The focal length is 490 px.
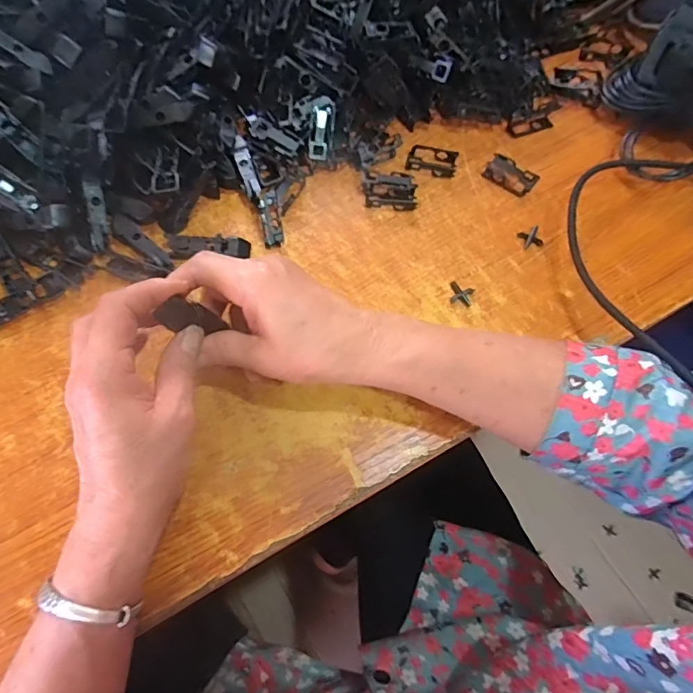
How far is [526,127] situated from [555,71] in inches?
2.29

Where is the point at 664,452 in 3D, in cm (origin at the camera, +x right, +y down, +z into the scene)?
(16.9, 5.8, 29.4)

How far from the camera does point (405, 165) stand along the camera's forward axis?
0.421 meters

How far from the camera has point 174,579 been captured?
0.941ft

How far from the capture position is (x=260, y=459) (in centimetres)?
32.0

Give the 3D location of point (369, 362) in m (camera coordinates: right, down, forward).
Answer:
(0.011, 0.009, 0.286)

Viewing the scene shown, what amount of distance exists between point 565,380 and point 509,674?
0.207 meters

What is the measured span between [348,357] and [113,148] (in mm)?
254

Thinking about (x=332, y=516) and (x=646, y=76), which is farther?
(x=646, y=76)

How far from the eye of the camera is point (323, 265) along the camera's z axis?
1.246 feet

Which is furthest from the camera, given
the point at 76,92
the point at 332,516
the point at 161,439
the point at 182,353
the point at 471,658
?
the point at 471,658

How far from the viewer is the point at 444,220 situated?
405 millimetres

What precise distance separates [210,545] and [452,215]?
0.996ft

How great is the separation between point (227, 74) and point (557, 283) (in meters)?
0.310

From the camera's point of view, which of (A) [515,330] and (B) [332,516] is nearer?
(B) [332,516]

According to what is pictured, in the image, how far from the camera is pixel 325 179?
1.347ft

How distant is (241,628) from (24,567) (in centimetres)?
54.4

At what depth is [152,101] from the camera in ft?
1.221

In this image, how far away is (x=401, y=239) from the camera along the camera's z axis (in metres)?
0.394

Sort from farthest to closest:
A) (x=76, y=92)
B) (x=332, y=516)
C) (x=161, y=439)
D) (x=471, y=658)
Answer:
(x=471, y=658) → (x=76, y=92) → (x=332, y=516) → (x=161, y=439)

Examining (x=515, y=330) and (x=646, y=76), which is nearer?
(x=515, y=330)

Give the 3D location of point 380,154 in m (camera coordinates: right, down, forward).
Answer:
(0.025, -0.161, 0.421)

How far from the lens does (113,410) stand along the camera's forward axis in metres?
0.232
